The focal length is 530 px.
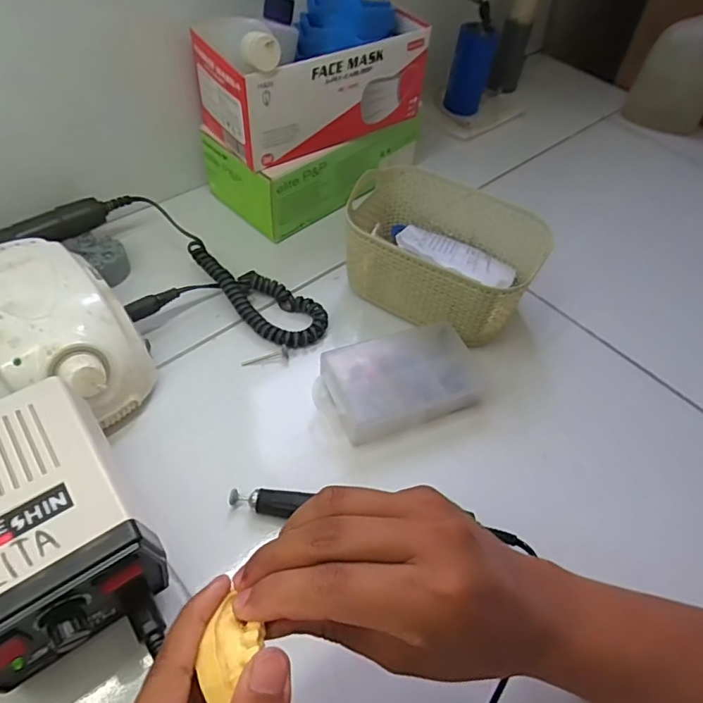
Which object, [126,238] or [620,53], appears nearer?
[126,238]

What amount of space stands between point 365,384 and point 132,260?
263mm

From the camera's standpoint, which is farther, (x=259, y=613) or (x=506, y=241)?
(x=506, y=241)

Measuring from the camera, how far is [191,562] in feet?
1.11

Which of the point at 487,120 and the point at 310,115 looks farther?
the point at 487,120

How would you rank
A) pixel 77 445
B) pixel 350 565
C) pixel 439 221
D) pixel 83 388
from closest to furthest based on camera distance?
pixel 350 565 → pixel 77 445 → pixel 83 388 → pixel 439 221

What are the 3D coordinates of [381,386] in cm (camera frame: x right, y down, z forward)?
(2.3, 2.7, 40.2)

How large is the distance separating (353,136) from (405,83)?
2.71 inches

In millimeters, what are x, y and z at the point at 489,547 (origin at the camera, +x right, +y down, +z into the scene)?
(61, 87, 233)

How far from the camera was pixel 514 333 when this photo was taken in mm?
488

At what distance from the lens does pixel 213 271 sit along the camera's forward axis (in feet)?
1.55

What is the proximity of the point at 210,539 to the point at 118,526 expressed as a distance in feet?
0.31

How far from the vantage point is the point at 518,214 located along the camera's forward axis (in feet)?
1.54

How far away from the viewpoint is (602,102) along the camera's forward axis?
2.516 feet

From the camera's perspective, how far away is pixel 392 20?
494 mm

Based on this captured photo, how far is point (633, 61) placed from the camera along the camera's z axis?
0.77 metres

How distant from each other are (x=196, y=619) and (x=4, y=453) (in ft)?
0.49

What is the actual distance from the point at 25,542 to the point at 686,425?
482mm

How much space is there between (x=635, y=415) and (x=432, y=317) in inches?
7.70

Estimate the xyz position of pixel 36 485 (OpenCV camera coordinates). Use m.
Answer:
(-0.165, 0.070, 0.274)

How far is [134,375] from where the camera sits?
0.38m

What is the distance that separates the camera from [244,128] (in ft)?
1.47

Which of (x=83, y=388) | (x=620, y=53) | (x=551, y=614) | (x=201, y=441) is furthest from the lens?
(x=620, y=53)
